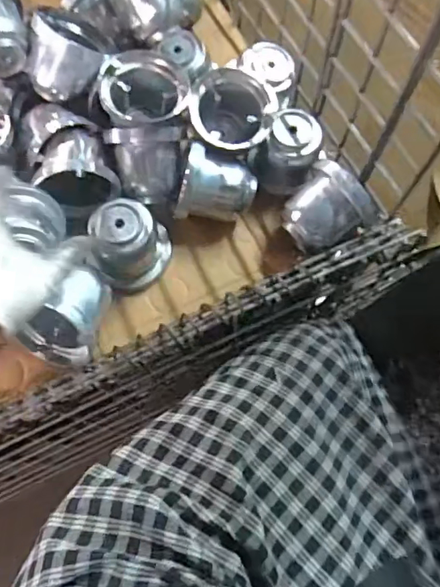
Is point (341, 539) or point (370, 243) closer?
point (341, 539)

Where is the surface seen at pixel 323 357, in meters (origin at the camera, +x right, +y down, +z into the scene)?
(0.105, 0.064, 0.523)

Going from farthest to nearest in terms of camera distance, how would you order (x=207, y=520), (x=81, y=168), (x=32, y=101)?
(x=32, y=101), (x=81, y=168), (x=207, y=520)

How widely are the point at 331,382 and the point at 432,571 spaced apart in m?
0.175

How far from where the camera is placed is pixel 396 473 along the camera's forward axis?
1.584 feet

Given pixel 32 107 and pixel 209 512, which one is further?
pixel 32 107

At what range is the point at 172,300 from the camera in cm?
56.0

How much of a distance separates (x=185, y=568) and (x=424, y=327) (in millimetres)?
781

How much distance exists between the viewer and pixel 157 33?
0.570 m

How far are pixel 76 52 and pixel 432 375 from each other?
0.867 meters

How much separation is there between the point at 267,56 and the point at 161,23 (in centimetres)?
12.7

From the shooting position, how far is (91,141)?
0.542m

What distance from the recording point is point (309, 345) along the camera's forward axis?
1.747 feet

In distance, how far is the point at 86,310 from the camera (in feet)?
1.590

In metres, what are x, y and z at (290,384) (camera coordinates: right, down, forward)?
(0.068, 0.087, 0.497)

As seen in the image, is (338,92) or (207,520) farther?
(338,92)

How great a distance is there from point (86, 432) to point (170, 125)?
0.393 meters

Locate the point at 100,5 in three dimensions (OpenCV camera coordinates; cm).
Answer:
(-14.6, -35.0, 58.7)

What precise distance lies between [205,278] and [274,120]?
0.191 metres

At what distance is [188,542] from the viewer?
0.399 metres

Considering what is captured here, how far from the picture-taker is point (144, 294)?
0.561 meters

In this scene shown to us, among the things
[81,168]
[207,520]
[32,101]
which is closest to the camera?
[207,520]

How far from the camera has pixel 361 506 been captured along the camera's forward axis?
478 millimetres
